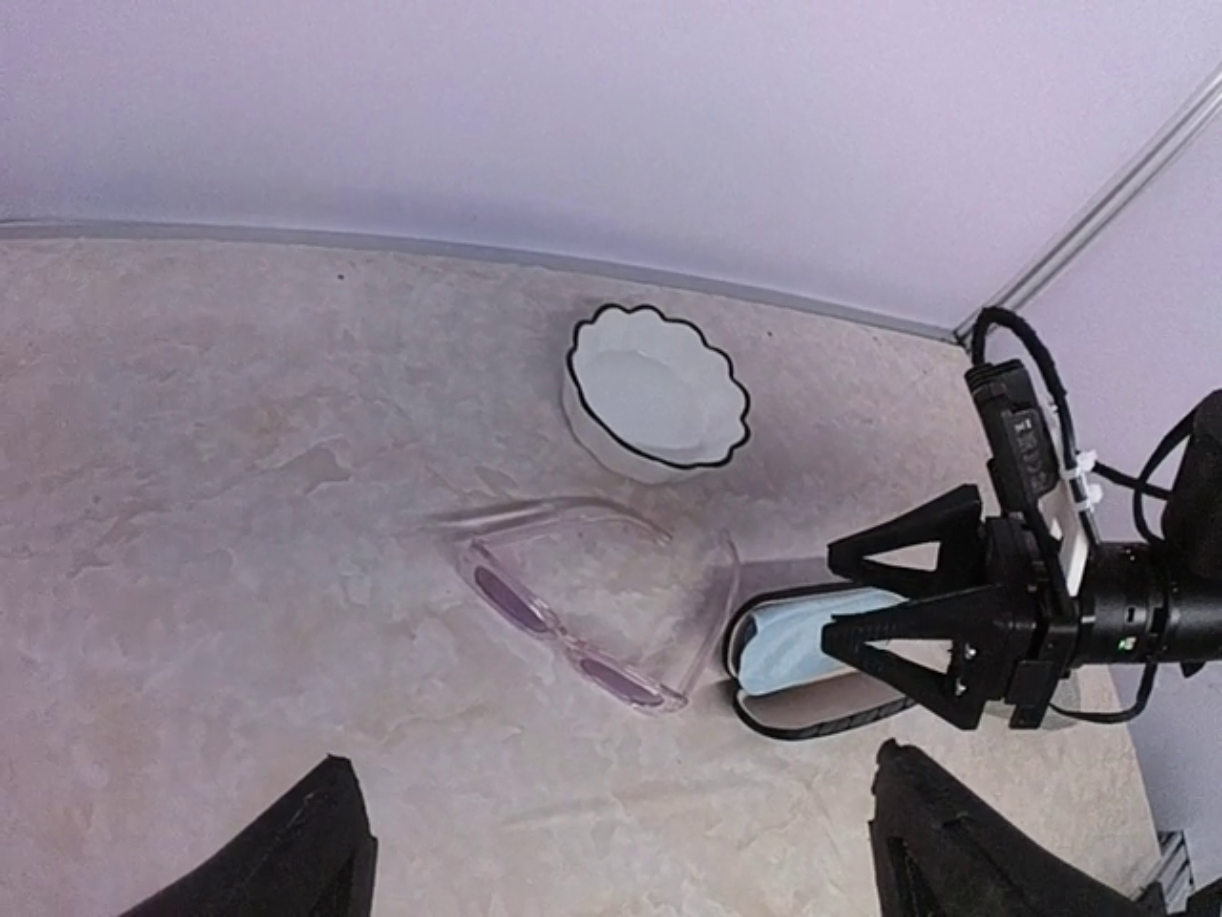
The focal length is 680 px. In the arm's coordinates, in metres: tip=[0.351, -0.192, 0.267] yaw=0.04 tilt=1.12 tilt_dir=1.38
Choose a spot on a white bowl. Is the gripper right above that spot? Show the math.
White bowl: pixel (655, 402)
Where the gripper would land: (406, 841)
Gap right in the picture: about 0.146 m
Gap up in the picture: about 0.310 m
Picture right, in the arm's axes = (cos(yaw), sin(yaw)) = (cos(0.04), sin(0.04)) = (0.999, 0.040)
Picture up, in the arm's axes = (-sin(yaw), cos(yaw)) = (-0.040, 0.999)
Move = gap right * picture right + gap up * picture up = 0.146 * (0.999, 0.040) + 0.310 * (-0.040, 0.999) = (0.133, 0.316) m
New position = tip + move = (0.351, -0.192) + (0.133, 0.316) = (0.484, 0.124) m
Distance to move = sqrt(0.133^2 + 0.316^2) = 0.343 m
Lined up (within 0.02 m)? 0.343 >= 0.02, so no
